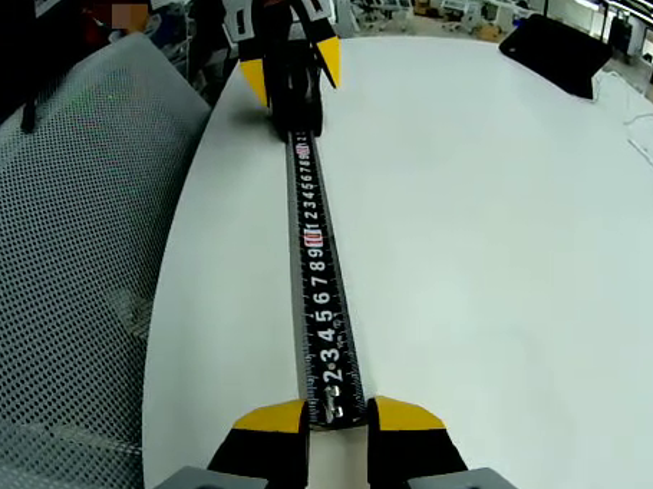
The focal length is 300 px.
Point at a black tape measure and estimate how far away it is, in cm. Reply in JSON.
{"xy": [333, 390], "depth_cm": 11.9}
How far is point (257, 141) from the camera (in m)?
0.27
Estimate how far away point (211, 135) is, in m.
0.28
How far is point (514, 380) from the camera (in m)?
0.12
